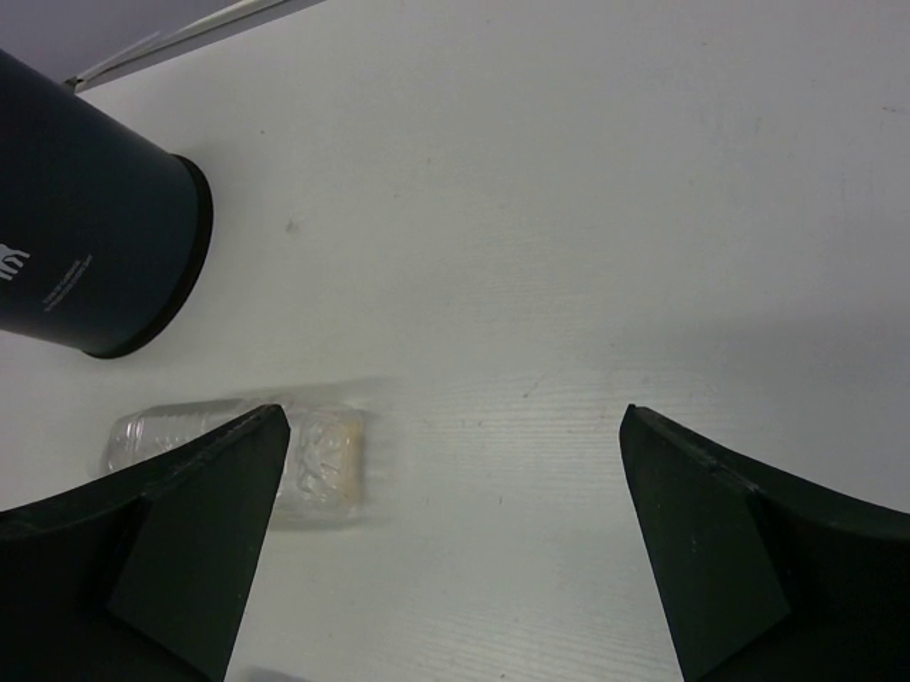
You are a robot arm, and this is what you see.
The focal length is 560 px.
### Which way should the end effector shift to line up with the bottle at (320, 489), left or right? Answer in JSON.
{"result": "left"}

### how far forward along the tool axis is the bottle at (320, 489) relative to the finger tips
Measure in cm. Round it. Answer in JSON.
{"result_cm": 10}

